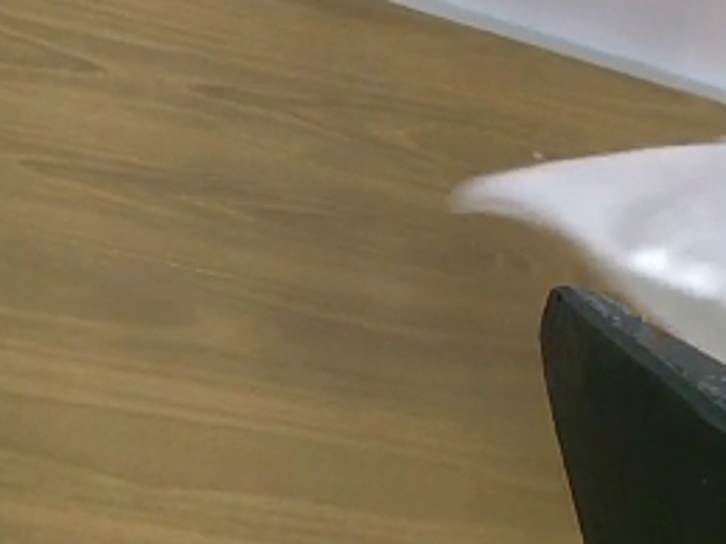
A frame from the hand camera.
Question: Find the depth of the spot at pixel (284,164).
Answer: around 602mm

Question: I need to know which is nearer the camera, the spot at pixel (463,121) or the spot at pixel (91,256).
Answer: the spot at pixel (91,256)

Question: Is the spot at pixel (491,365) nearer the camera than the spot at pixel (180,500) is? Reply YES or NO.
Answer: NO

